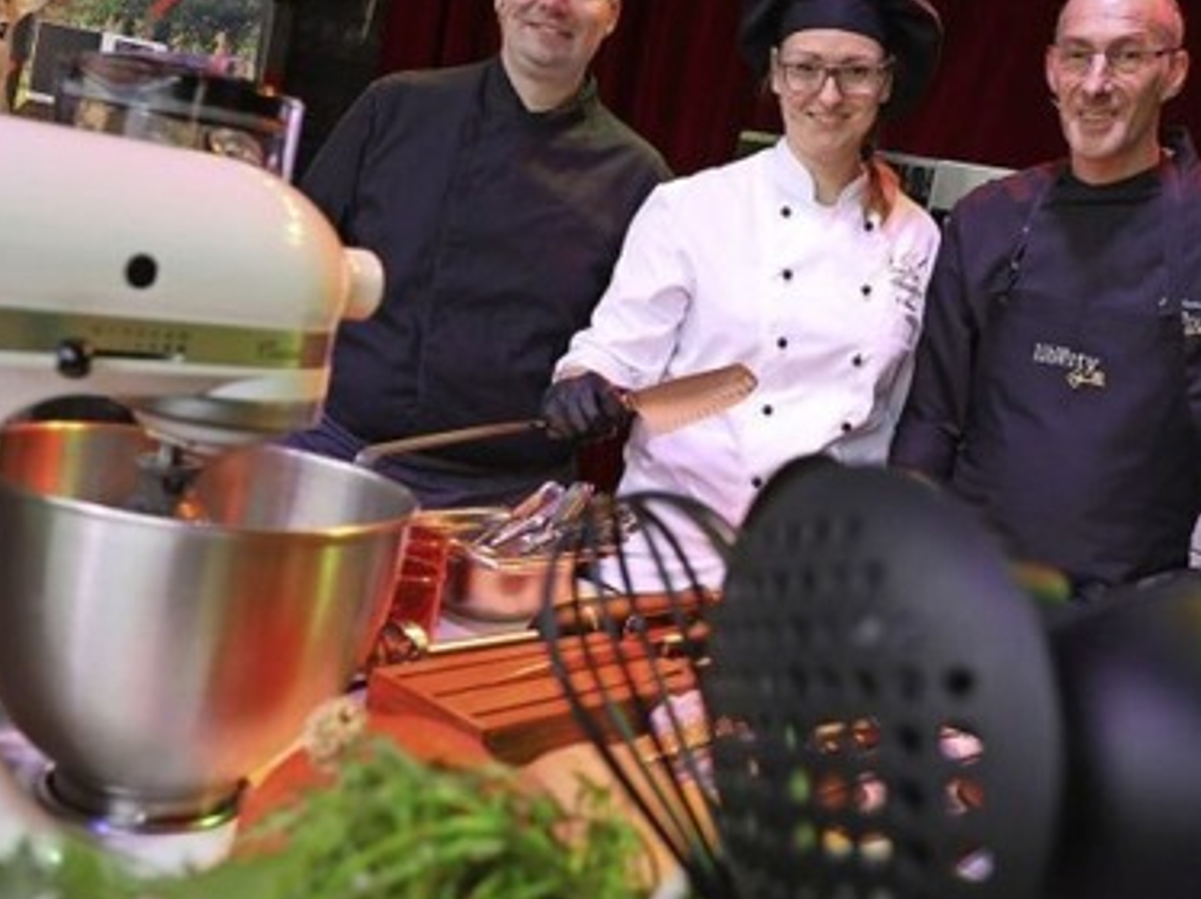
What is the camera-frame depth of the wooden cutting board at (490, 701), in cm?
87.6
